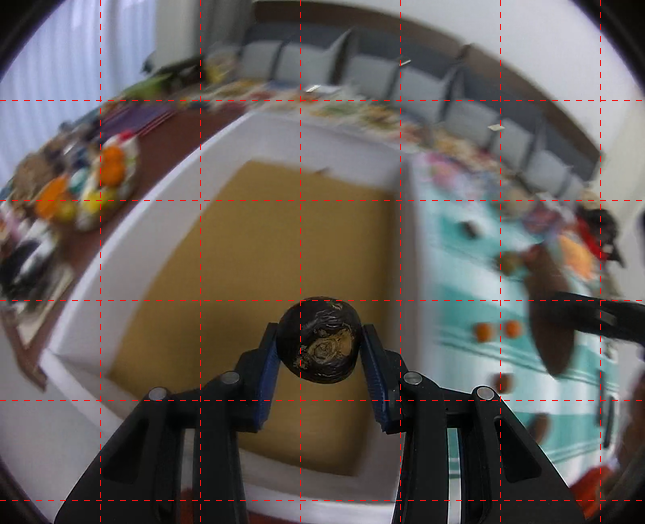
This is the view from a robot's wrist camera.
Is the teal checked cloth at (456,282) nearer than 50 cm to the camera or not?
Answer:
yes
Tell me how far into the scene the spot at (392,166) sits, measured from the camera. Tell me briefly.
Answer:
That's 37.4 cm.
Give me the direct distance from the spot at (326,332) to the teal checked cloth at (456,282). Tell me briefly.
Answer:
I get 32.5 cm.
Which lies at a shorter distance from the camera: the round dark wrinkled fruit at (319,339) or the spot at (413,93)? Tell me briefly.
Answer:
The round dark wrinkled fruit at (319,339), by the look of it.
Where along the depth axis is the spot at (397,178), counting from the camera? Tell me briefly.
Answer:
38.8 cm, roughly.
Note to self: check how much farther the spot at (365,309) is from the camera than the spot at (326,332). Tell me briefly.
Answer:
Just about 19.1 cm.
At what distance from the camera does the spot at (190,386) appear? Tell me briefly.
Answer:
Looks like 20.8 cm.
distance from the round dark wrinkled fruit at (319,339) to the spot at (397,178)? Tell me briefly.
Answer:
Approximately 36.2 cm.
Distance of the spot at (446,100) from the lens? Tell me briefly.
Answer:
96.4 cm or so.
